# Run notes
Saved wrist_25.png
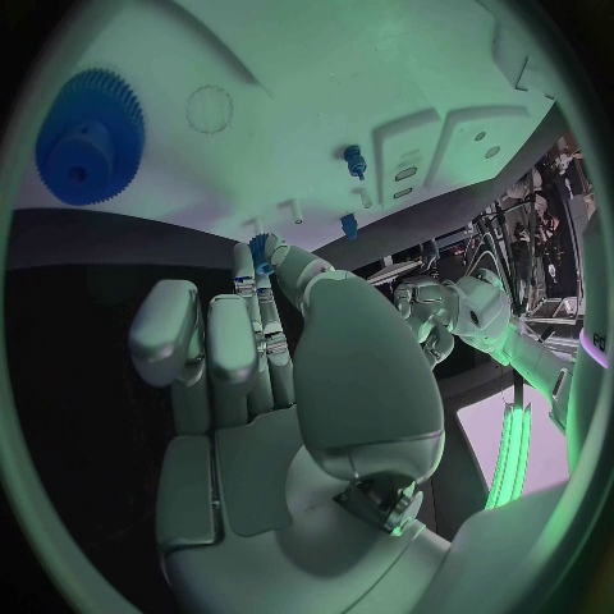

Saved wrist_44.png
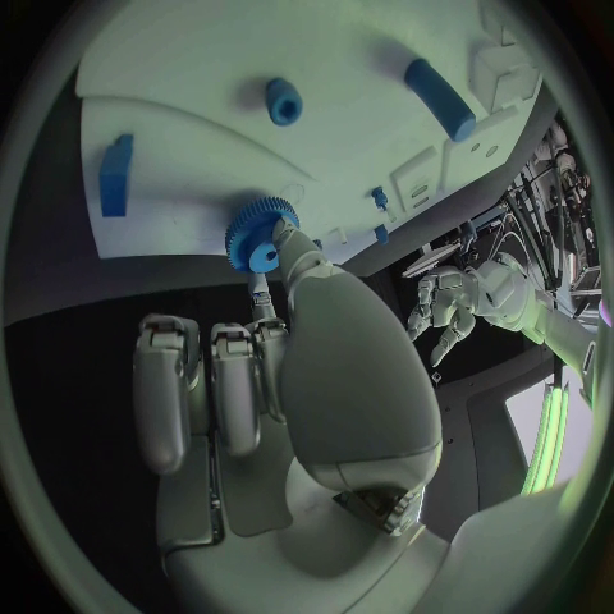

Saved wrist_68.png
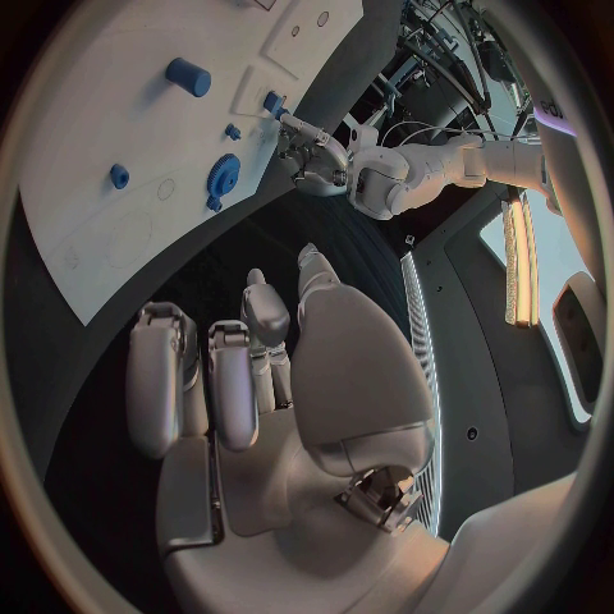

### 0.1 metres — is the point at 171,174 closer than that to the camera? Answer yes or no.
No.

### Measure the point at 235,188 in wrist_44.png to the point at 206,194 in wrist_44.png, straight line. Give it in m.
Approximately 0.021 metres.

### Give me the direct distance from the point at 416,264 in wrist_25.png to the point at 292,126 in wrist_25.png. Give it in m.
Approximately 1.625 metres.

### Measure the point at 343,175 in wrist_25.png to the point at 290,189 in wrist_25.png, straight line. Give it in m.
Approximately 0.050 metres.

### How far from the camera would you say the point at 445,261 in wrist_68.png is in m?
Approximately 1.783 metres.

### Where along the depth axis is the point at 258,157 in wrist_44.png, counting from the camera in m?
Approximately 0.090 metres.

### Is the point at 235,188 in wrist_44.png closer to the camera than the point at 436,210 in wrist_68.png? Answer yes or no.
Yes.

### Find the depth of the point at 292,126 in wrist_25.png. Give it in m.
Approximately 0.083 metres.

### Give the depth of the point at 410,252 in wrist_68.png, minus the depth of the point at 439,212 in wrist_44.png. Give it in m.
2.241 metres.

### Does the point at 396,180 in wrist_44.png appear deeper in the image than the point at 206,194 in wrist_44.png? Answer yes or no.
Yes.

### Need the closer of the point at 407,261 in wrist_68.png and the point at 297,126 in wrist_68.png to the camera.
The point at 297,126 in wrist_68.png.

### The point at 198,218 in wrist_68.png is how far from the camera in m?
Approximately 0.257 metres.

